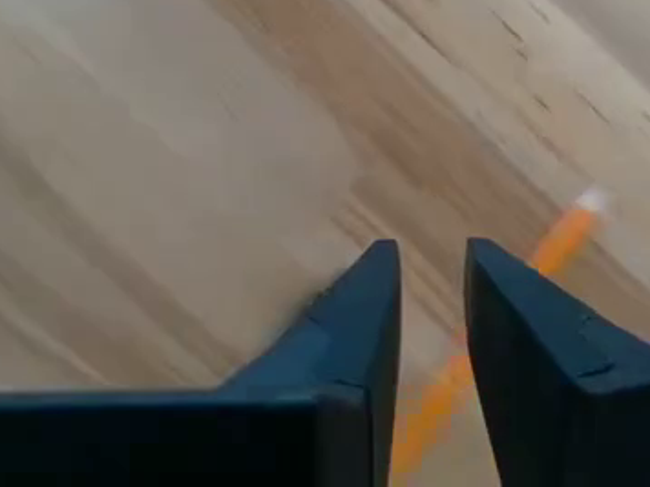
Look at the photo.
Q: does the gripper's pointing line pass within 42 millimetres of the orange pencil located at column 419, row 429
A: no
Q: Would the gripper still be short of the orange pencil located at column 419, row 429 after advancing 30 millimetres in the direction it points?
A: yes
